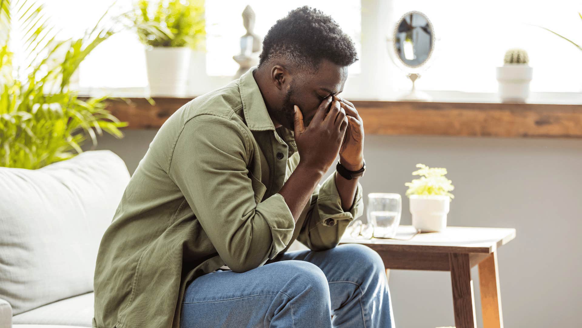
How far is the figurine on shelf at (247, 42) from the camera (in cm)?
473.3
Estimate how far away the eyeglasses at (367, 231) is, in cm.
424.5
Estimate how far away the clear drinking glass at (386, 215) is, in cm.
423.0
